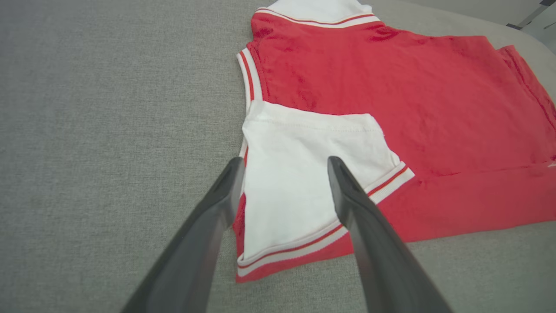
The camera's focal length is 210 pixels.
(1) Estimate depth: the white sleeve seen at [296, 182]. I need it in m. A rough figure will do. Leave out the unit.
Solution: 0.17
(2) Estimate depth: the spot at [364, 176]. I need it in m. A rough figure will do. Leave out the unit.
Solution: 0.18
(3) Estimate depth: the spot at [180, 218]. I need it in m. A rough figure will do. Leave out the unit.
Solution: 0.16
(4) Estimate depth: the spot at [59, 226]. I need it in m. A rough figure will do. Leave out the unit.
Solution: 0.14
(5) Estimate depth: the spot at [427, 53]. I need it in m. A rough figure will do. Leave out the unit.
Solution: 0.28
(6) Estimate depth: the spot at [405, 39]. I need it in m. A rough figure will do. Leave out the unit.
Solution: 0.28
(7) Straight-line distance, the white sleeve seen at [296, 182] to the spot at [364, 176]? I need it in m. A rough figure will do. Leave out the unit.
Solution: 0.06
